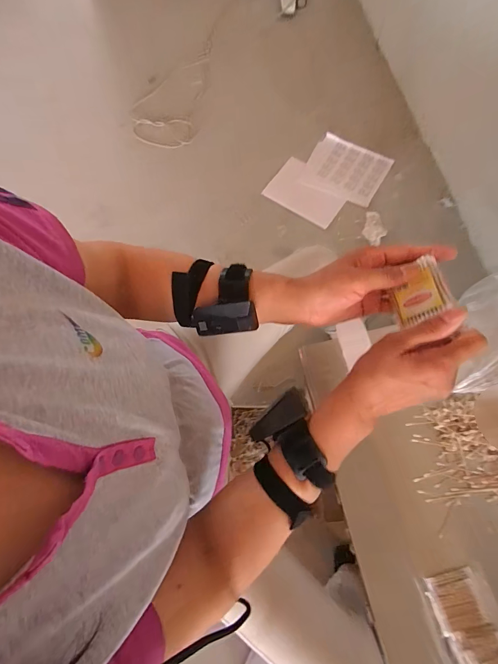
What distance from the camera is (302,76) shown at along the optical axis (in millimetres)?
1343

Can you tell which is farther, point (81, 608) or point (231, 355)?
point (231, 355)

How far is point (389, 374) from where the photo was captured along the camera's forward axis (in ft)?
1.04

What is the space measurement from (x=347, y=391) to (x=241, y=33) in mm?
1754

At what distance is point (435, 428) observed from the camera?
23.26 inches

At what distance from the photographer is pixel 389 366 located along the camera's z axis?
0.32 meters

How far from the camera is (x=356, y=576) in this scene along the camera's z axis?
81.9 centimetres

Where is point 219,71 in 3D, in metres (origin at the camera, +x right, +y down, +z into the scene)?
(-0.126, -1.114, 1.411)

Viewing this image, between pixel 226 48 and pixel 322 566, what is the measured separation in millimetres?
1968

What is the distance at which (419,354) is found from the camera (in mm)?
310

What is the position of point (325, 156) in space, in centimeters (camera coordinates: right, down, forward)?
(31.0, -70.9, 133.4)

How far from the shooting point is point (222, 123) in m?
1.39

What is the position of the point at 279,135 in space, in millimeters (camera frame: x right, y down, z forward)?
(124, -810, 1359)

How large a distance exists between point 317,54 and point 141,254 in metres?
1.45

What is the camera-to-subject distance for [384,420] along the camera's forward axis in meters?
0.63

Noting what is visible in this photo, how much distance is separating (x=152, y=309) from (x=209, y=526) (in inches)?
10.02

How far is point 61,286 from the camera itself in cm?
25.6

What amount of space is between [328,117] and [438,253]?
1.28 metres

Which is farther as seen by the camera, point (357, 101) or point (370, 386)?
point (357, 101)

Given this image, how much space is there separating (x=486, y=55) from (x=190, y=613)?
6.607 feet

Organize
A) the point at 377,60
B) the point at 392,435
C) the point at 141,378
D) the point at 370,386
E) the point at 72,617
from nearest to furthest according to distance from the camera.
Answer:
1. the point at 72,617
2. the point at 141,378
3. the point at 370,386
4. the point at 392,435
5. the point at 377,60

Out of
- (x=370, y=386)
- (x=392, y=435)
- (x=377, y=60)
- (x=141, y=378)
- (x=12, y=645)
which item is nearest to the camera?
(x=12, y=645)

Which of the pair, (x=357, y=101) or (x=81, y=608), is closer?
(x=81, y=608)
